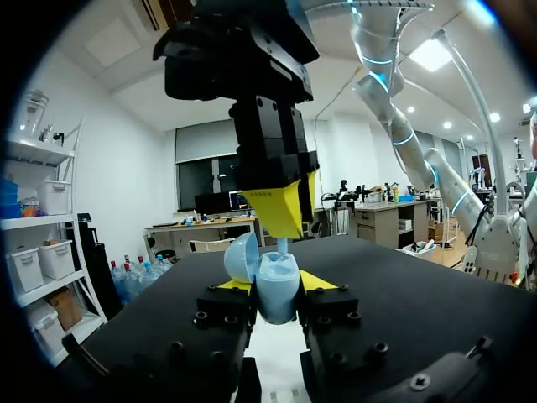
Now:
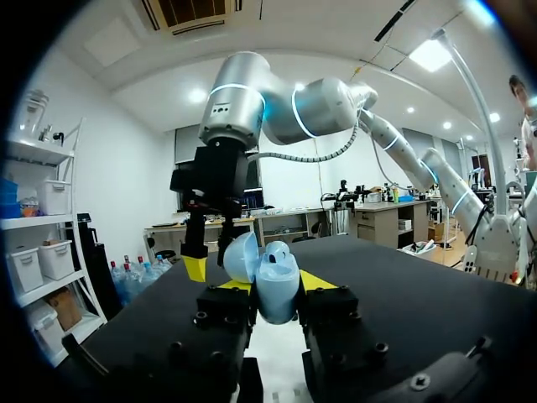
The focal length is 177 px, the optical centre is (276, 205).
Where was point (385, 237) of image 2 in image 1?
[385, 237]
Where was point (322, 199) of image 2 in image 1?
[322, 199]
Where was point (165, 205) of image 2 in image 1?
[165, 205]
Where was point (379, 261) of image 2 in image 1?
[379, 261]
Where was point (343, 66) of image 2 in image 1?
[343, 66]
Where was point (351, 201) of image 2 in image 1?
[352, 201]
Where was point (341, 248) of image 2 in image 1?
[341, 248]
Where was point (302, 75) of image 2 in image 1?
hidden
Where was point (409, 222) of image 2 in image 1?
[409, 221]
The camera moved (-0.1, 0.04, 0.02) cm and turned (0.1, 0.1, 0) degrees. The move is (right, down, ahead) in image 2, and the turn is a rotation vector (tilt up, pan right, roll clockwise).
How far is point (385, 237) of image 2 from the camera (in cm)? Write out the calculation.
In image 1: (385, 237)
Lens distortion: too large to triangulate
Estimated depth ≈ 166.4 cm
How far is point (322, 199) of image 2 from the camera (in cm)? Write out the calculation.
In image 1: (322, 199)
Lens distortion: small
Without the rotation = (322, 199) rotated by (-0.1, -0.1, 0) degrees = (322, 199)
Parallax in x = 322 − 322 = 0 px, too small to triangulate
Estimated depth ≈ 253.1 cm
